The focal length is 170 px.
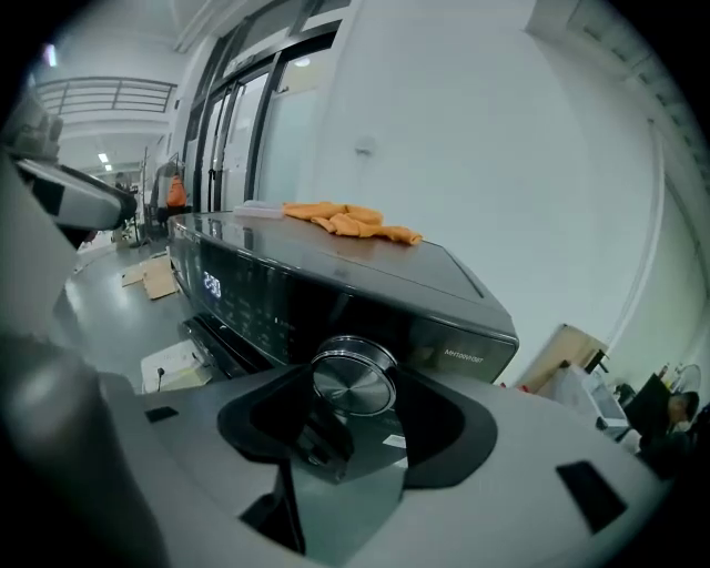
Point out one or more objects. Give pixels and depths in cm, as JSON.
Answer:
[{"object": "dial", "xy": [352, 377], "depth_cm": 9.9}]

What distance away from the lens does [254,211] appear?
34.2 cm

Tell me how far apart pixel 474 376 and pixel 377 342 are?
0.249ft

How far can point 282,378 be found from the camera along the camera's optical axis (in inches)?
2.66

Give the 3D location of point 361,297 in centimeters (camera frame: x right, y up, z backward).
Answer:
(0.5, -0.9, -10.2)

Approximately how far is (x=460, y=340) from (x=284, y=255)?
150 mm

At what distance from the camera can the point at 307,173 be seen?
34.66 inches

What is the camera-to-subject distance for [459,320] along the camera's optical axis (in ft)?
0.303

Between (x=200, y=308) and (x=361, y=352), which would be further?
(x=200, y=308)

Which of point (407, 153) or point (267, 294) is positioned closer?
point (267, 294)

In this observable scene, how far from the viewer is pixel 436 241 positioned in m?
0.742

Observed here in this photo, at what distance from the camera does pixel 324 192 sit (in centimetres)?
88.9

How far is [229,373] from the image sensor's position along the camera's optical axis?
17.1 cm

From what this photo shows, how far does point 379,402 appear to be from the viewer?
9.8cm

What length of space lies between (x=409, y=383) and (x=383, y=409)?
0.039 metres

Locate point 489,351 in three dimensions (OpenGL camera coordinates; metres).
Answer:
(0.090, -0.044, -0.087)

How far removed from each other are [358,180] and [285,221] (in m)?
0.633

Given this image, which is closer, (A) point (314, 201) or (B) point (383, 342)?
(B) point (383, 342)
